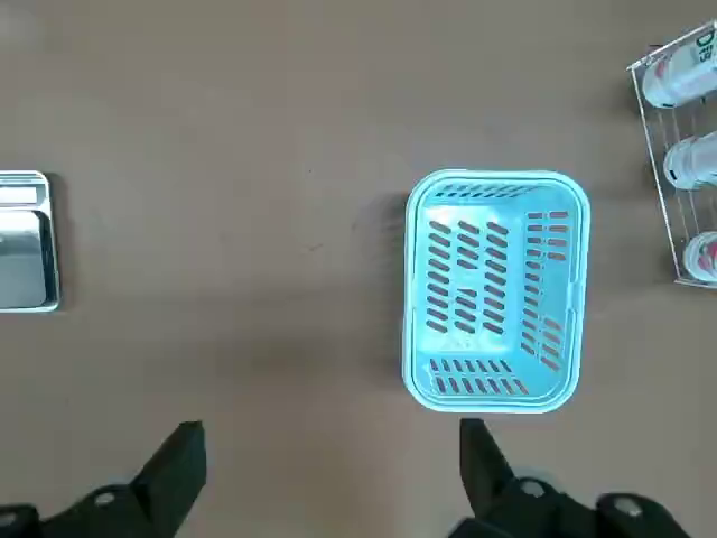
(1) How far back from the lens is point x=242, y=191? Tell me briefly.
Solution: Close to 0.629 m.
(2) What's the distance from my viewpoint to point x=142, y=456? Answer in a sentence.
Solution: It's about 0.680 m away.
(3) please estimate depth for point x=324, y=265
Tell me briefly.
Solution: 0.638 m.
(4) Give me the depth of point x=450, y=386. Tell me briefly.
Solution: Looks like 0.546 m.
